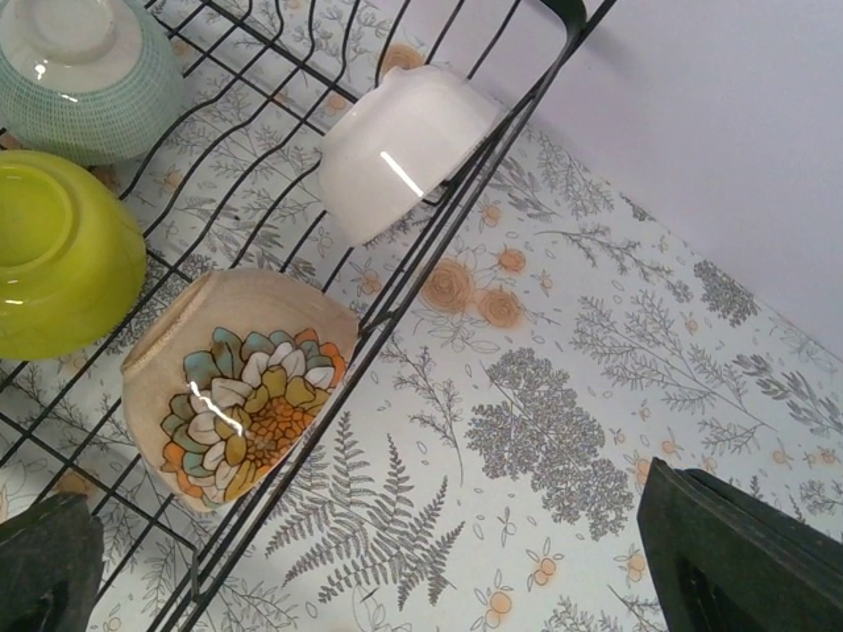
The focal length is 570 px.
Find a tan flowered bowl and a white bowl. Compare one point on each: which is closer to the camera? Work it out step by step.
Tan flowered bowl: pixel (237, 361), depth ≈ 21.2 cm
White bowl: pixel (403, 138), depth ≈ 27.3 cm
Compare the depths: 21.2 < 27.3
Closer: tan flowered bowl
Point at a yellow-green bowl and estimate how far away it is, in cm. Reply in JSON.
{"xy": [28, 249], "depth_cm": 26.6}
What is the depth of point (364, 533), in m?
0.32
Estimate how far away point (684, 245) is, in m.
0.43
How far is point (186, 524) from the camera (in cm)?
30.7
